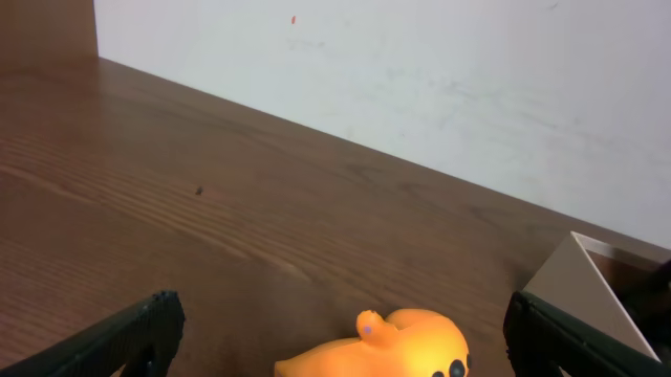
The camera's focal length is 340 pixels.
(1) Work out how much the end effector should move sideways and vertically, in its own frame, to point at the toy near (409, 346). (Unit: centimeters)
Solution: 4 centimeters to the right / 11 centimeters down
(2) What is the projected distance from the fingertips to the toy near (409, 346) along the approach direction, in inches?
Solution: 3 inches
